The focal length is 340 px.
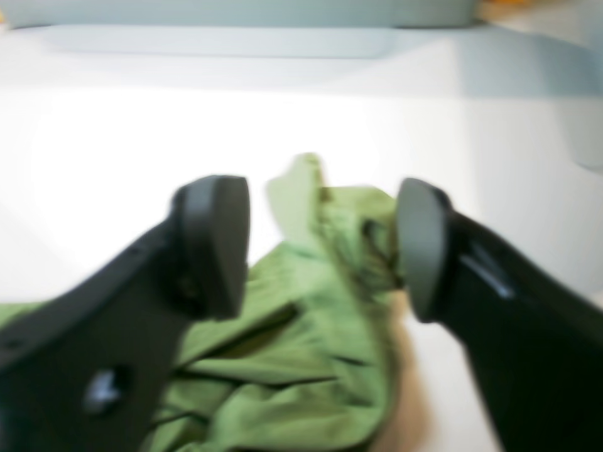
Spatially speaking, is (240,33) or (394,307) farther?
(240,33)

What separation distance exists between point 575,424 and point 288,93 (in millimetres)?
458

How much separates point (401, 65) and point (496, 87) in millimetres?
126

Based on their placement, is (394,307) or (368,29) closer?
(394,307)

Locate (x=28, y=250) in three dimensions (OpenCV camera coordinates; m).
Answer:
(-0.296, 0.026, 0.392)

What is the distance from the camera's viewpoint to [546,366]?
0.057m

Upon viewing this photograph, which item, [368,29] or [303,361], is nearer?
[303,361]

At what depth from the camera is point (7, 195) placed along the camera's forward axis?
432 millimetres

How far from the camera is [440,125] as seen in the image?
1.328ft

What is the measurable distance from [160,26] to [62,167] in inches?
10.89

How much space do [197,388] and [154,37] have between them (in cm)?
50.9

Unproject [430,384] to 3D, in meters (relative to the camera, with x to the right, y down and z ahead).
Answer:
(0.110, 0.134, 0.284)

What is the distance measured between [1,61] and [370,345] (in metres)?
0.687

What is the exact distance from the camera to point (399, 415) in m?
0.278

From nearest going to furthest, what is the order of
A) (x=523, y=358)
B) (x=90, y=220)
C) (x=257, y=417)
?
(x=523, y=358) < (x=257, y=417) < (x=90, y=220)

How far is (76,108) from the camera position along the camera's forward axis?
1.598 ft

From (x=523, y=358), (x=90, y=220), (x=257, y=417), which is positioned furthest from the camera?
(x=90, y=220)

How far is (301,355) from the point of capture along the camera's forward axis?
30.9 centimetres

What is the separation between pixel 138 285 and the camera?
7.5 centimetres

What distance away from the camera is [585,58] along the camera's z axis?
424 millimetres

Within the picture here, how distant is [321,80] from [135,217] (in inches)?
11.37

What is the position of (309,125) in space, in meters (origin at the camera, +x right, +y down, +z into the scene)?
(0.011, -0.125, 0.429)

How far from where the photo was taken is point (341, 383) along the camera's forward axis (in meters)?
0.294
